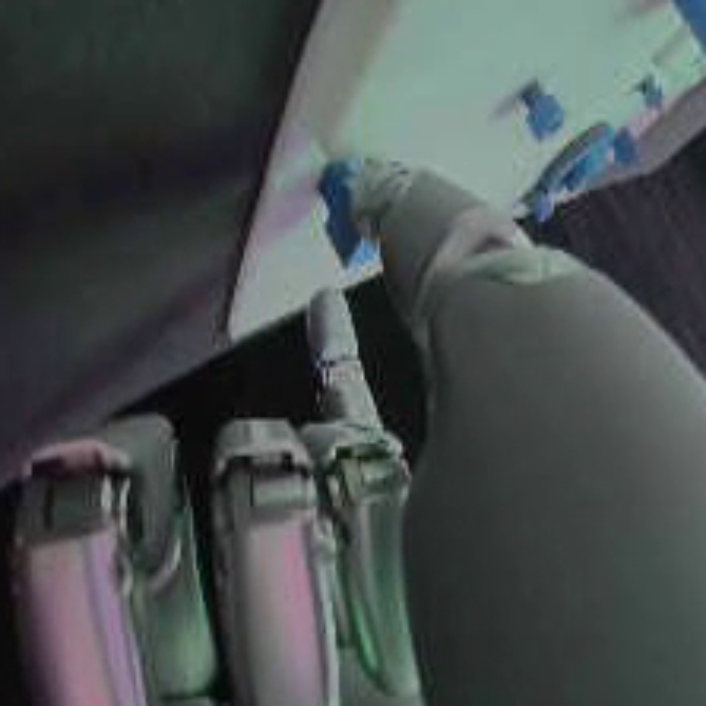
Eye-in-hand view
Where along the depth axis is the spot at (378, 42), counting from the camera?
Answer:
From the lens, the spot at (378, 42) is about 3.4 inches away.
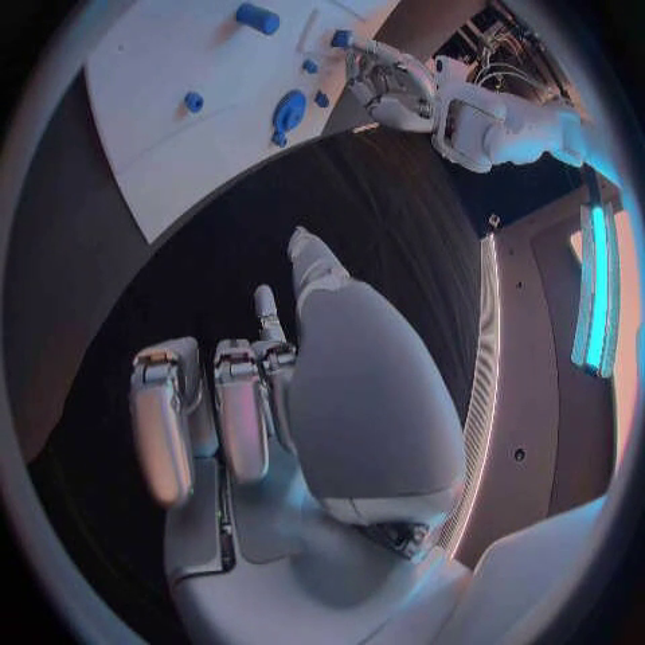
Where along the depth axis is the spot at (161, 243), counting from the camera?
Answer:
From the lens, the spot at (161, 243) is about 7.7 inches away.
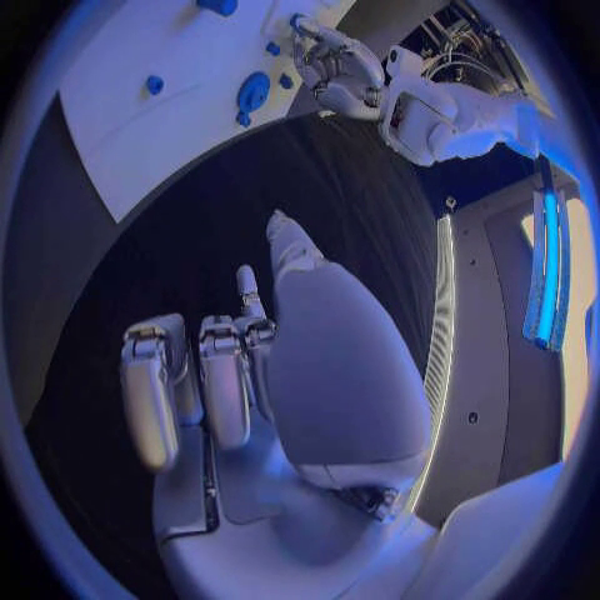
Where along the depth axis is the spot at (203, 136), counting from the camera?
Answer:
From the lens, the spot at (203, 136) is about 7.3 inches away.
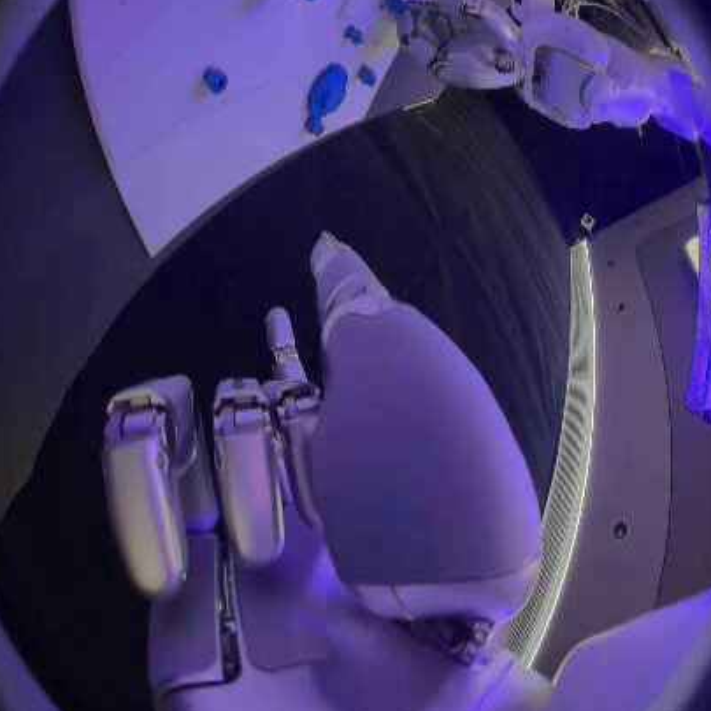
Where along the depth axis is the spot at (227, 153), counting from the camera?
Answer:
From the lens, the spot at (227, 153) is about 7.1 inches away.
